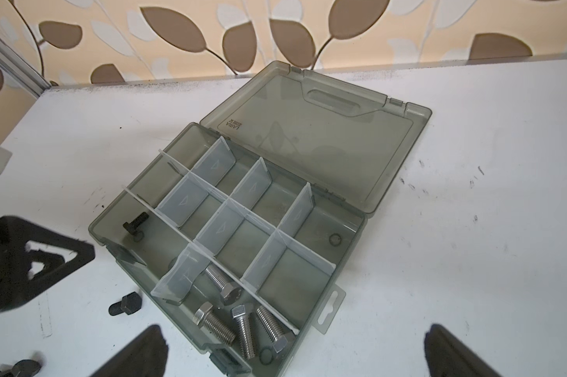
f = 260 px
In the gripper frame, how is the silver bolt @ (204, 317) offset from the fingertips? 97 mm left, 158 mm down, 136 mm forward
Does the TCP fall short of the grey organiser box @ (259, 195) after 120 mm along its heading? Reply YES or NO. YES
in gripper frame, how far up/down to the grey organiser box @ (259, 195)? 85 mm down
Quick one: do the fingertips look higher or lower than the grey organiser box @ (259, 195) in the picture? lower
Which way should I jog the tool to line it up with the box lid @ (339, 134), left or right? right
